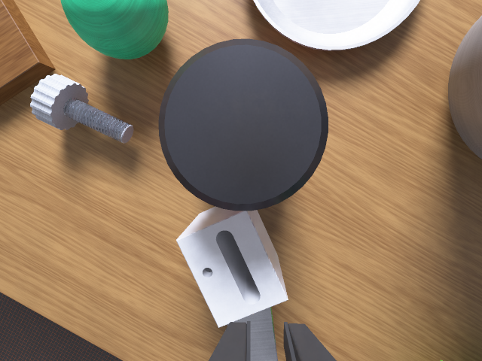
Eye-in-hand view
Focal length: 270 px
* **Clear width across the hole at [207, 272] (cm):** 0.6 centimeters
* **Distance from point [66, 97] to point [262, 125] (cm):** 16.6 centimeters
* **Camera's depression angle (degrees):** 84°
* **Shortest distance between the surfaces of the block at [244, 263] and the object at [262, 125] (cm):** 0.7 centimeters
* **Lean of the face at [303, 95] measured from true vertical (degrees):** 90°
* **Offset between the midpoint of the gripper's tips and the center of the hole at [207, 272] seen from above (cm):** 3.3 centimeters
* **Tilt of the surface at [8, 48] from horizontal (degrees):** 0°
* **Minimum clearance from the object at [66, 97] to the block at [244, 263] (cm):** 8.0 centimeters
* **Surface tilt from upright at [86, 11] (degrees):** 54°
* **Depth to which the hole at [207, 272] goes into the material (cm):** 0.7 centimeters
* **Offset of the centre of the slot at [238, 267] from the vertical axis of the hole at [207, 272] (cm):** 1.9 centimeters
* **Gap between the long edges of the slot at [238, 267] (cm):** 1.1 centimeters
